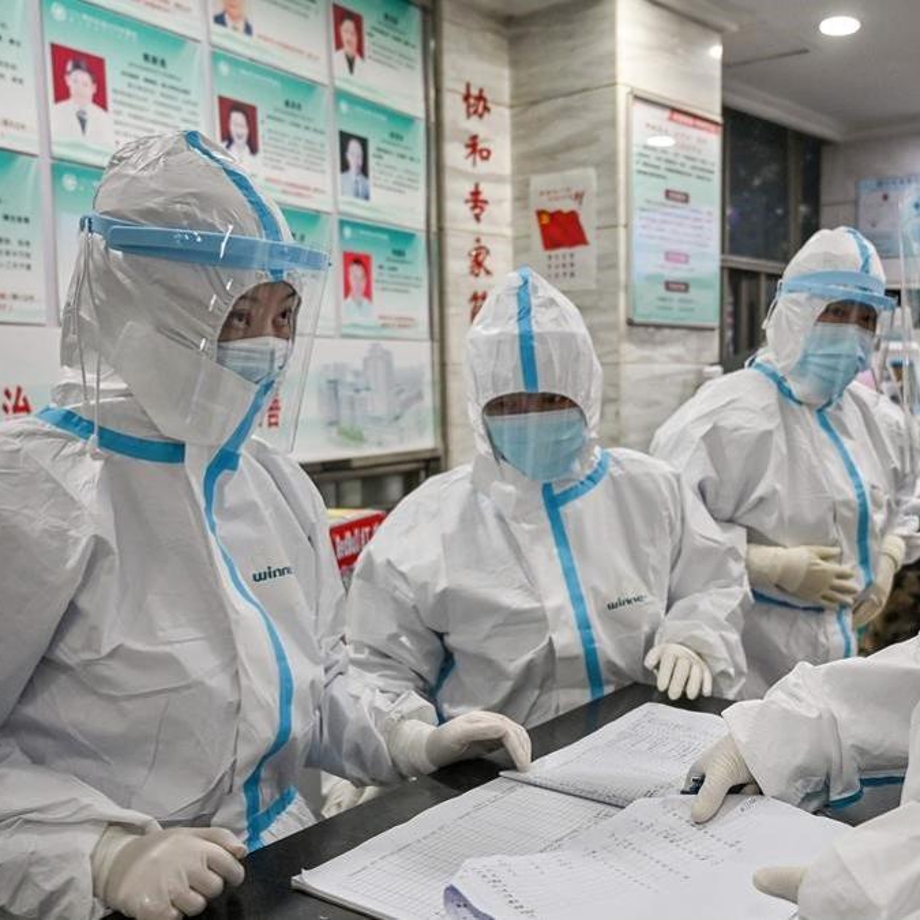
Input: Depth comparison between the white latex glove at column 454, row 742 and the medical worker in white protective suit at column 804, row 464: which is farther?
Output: medical worker in white protective suit
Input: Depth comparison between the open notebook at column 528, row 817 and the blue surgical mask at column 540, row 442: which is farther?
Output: blue surgical mask
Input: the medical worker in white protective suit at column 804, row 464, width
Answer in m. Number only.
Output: 0.48
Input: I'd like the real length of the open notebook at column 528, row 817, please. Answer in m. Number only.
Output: 0.43
